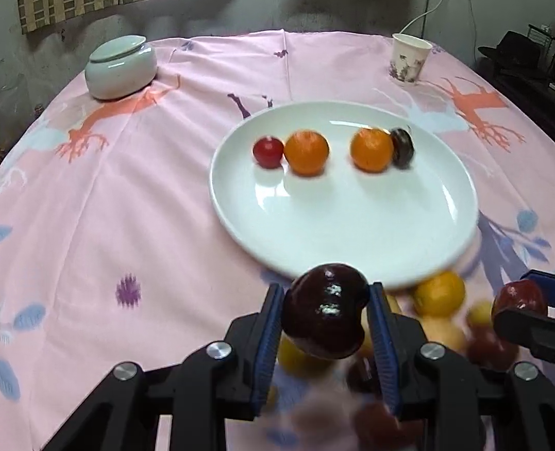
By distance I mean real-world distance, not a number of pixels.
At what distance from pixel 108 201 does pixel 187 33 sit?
100.3 centimetres

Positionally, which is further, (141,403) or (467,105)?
(467,105)

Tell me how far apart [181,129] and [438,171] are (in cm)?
31.4

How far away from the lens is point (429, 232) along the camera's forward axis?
0.872 feet

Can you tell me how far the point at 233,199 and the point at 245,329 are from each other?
19.6 centimetres

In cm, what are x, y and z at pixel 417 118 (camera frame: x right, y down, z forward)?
(20.1, -15.6, 40.9)

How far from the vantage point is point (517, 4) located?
0.858 meters

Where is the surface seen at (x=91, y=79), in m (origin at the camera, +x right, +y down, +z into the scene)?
(-0.329, -0.239, 0.433)

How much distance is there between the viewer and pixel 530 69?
86.0cm

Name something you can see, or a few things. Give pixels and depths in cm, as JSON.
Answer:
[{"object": "pale lidded ceramic jar", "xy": [120, 65], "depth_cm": 42.9}, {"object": "paper cup", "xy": [409, 53], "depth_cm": 43.4}, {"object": "pink floral tablecloth", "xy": [91, 219], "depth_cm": 28.6}, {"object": "white oval plate", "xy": [346, 234], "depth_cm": 26.9}, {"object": "dark purple plum", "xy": [324, 310], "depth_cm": 10.1}]

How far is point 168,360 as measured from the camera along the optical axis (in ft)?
0.661

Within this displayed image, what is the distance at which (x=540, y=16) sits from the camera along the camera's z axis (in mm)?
845

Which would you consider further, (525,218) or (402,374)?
(525,218)

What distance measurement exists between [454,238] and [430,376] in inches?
8.14

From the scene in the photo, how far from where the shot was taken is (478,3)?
0.909m

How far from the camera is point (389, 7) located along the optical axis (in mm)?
967

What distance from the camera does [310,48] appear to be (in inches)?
22.81

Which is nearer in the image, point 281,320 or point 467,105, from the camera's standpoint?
point 281,320
